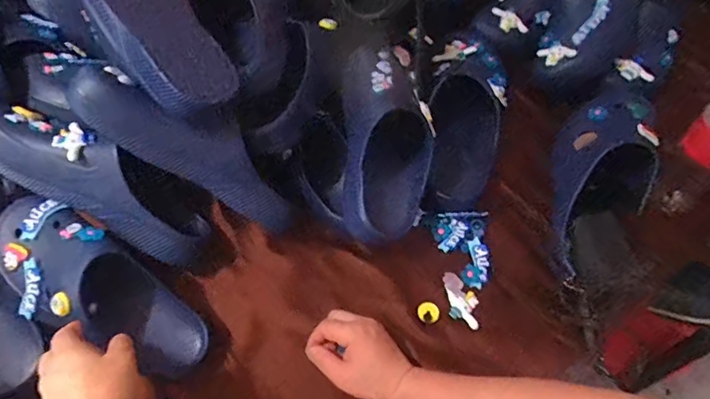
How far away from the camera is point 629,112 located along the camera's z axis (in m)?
0.689

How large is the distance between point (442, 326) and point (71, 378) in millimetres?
386

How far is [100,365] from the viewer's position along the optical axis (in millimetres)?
424

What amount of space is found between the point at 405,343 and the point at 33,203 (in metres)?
0.453

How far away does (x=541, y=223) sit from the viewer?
0.639 meters

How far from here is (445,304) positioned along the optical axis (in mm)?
608

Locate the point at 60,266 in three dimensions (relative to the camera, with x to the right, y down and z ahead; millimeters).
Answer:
(-311, 70, 528)

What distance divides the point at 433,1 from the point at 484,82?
17.8 centimetres

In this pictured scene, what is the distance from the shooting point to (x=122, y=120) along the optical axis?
0.525 meters

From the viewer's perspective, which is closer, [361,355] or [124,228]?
[361,355]

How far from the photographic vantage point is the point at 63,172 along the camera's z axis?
56.7 cm

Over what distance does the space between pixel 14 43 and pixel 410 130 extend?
1.985 feet

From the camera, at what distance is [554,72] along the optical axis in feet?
2.454

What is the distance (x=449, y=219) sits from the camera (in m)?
0.664

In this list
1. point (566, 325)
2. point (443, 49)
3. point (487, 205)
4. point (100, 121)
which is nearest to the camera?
point (100, 121)

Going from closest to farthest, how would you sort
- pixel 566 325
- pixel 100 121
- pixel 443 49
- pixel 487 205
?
pixel 100 121
pixel 566 325
pixel 487 205
pixel 443 49

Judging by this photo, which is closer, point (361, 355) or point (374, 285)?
point (361, 355)

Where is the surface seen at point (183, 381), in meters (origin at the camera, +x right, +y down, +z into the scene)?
(-0.194, 0.205, 0.564)

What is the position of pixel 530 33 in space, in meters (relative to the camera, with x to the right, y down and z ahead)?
(0.277, -0.262, 0.789)

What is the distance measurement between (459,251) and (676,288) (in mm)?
468

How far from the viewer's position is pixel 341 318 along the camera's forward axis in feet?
1.826

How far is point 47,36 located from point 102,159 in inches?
12.56
